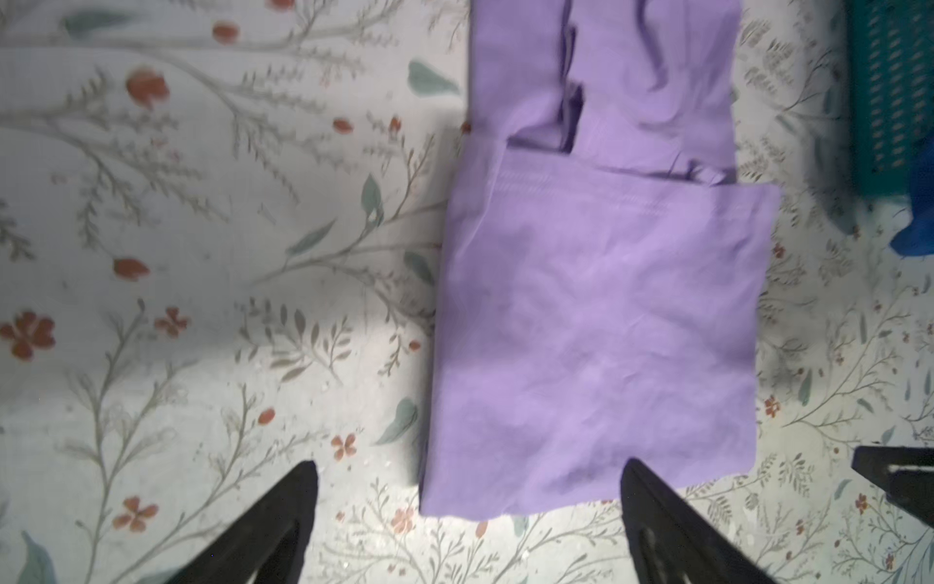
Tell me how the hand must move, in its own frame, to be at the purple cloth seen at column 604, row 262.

3.5 inches to the right, 0.5 inches up, 5.0 inches forward

